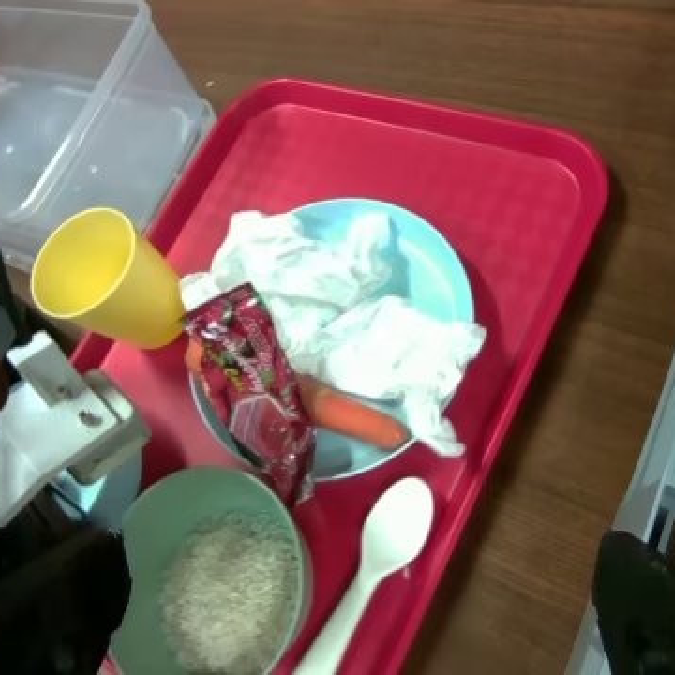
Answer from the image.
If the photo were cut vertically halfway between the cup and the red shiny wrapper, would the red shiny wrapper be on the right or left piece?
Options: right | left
right

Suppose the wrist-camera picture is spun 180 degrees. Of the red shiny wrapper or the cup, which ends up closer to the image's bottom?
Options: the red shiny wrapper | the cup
the cup

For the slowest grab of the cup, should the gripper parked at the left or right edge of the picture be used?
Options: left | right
right

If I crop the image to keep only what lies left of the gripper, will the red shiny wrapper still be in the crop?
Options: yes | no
yes

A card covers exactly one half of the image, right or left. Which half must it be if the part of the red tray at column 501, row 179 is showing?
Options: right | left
left

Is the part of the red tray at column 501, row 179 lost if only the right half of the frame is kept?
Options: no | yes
no

